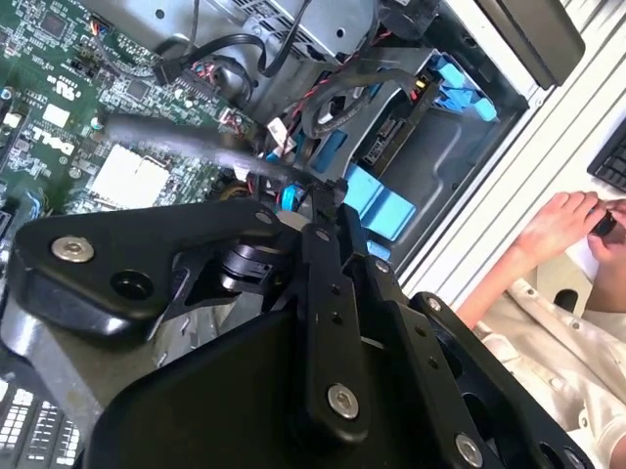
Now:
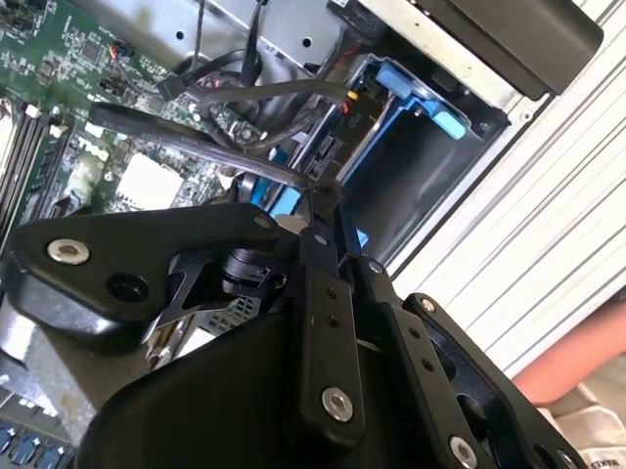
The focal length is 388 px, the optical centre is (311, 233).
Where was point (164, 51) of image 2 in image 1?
[141, 29]
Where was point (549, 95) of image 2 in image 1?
[554, 86]
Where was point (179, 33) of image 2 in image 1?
[159, 11]
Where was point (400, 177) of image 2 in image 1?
[402, 155]
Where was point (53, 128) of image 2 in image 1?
[8, 117]
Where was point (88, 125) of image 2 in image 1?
[48, 113]
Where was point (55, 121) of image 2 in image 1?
[6, 108]
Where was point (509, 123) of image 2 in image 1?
[528, 108]
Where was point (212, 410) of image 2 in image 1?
on the gripper
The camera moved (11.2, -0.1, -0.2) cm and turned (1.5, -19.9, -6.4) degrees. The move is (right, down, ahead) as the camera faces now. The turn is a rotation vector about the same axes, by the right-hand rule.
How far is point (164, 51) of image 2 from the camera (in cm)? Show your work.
Same point in image 1: (141, 29)
Lens distortion: small
Without the rotation = (141, 29) rotated by (-1.5, 19.9, 6.4) degrees = (307, 47)
Disparity in x = 307 − 164 = 143 px
Pixels from centre = 307 − 311 = -4 px
Depth = (focal length × move right − pixels from centre × move ahead) ÷ disparity = (388 × 11.2 − (-4) × (-0.2)) ÷ 143 = (4345.6 − 0.8) ÷ 143 = 4344.8 ÷ 143 = 30.4 cm
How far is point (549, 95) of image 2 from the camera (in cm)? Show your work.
Same point in image 1: (554, 86)
Lens distortion: small
Without the rotation = (554, 86) rotated by (-1.5, 19.9, 6.4) degrees = (825, 91)
Disparity in x = 825 − 549 = 276 px
Pixels from centre = 825 − 311 = 514 px
Depth = (focal length × move right − pixels from centre × move ahead) ÷ disparity = (388 × 11.2 − 514 × (-0.2)) ÷ 276 = (4345.6 − (-102.8)) ÷ 276 = 4448.4 ÷ 276 = 16.1 cm
